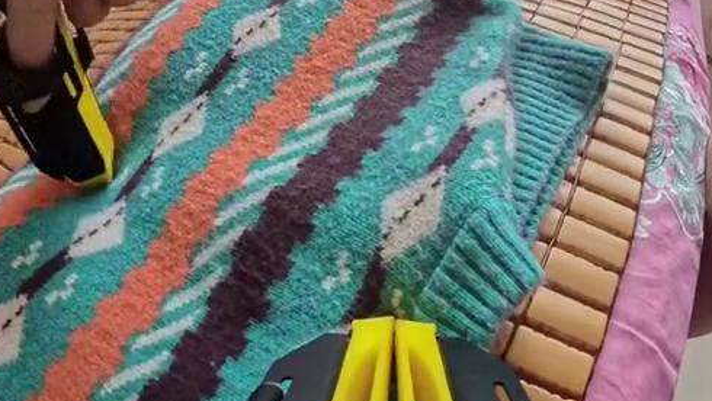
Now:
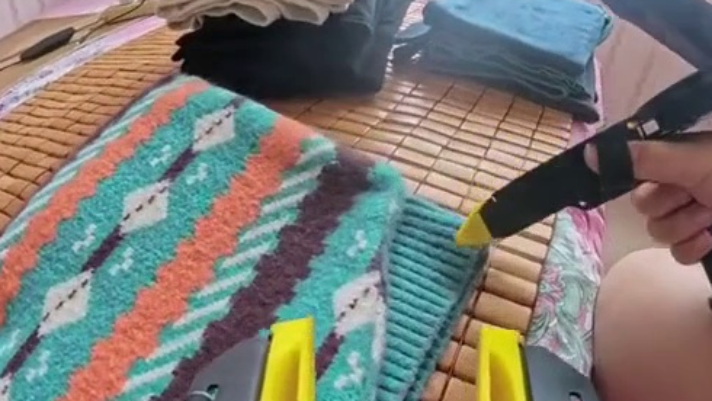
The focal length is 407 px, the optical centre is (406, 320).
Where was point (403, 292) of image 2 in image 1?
[527, 106]
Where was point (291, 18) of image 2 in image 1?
out of view
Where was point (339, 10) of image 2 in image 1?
out of view
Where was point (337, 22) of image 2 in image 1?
out of view
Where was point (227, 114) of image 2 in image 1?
out of view
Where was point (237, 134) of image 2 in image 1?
out of view
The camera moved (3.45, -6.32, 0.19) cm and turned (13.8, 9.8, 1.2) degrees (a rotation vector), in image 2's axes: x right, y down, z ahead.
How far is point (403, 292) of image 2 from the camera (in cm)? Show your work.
Match in image 1: (527, 106)
Lens distortion: too large to triangulate
Estimated depth: about 27.1 cm
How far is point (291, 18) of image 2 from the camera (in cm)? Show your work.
Match in image 1: out of view, so can't triangulate
Estimated depth: about 42.7 cm
